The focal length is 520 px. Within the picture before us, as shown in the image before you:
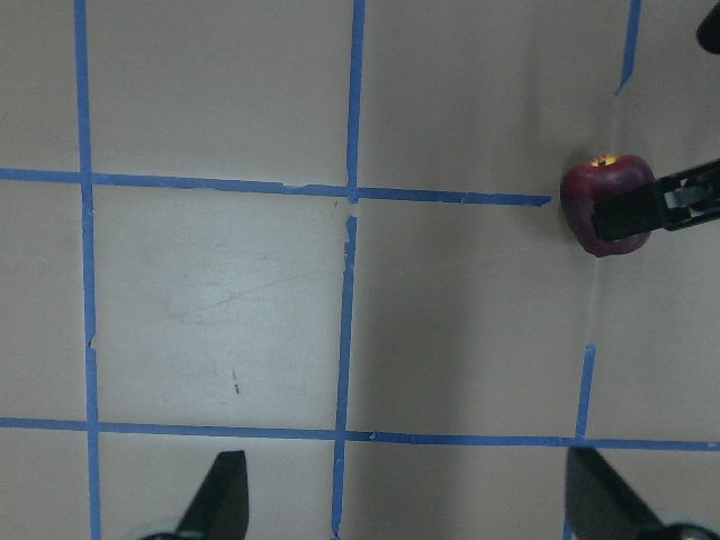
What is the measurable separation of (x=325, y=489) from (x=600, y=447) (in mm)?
280

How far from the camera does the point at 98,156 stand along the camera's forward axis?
0.465m

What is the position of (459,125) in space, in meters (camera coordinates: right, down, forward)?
(0.087, -0.132, 0.470)

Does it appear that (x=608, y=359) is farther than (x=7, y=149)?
Yes

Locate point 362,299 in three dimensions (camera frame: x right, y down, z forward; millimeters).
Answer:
(0, 26, 494)

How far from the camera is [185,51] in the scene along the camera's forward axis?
452mm

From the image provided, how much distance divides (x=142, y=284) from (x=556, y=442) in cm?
43.1

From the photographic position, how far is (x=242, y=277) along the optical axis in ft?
1.597

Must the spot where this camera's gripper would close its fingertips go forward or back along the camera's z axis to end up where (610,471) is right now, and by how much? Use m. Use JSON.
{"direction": "back", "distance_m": 0.032}

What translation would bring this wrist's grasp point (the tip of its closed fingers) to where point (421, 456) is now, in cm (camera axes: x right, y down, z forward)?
(4.6, 12.6, 36.1)

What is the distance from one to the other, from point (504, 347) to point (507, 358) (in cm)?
1.2

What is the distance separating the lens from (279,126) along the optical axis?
46.5 centimetres

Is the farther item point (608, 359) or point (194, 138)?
point (608, 359)

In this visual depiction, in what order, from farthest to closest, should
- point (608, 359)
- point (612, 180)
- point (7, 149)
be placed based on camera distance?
1. point (608, 359)
2. point (7, 149)
3. point (612, 180)

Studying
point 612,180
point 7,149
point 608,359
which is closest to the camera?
point 612,180

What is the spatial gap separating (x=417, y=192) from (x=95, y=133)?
0.292m

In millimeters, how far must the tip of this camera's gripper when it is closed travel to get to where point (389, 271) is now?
335

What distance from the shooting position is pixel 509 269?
0.492 metres

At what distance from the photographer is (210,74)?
17.96 inches

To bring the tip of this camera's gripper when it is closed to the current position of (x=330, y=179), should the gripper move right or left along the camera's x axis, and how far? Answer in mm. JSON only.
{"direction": "left", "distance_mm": 42}

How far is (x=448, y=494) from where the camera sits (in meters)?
0.529

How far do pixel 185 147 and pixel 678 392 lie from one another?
52.9 centimetres

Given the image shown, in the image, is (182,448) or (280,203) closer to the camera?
(280,203)

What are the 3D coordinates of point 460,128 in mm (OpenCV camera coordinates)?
(88, -129, 470)

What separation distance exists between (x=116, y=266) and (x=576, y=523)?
451 mm

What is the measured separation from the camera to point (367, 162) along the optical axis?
0.473m

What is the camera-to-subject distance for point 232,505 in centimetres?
13.0
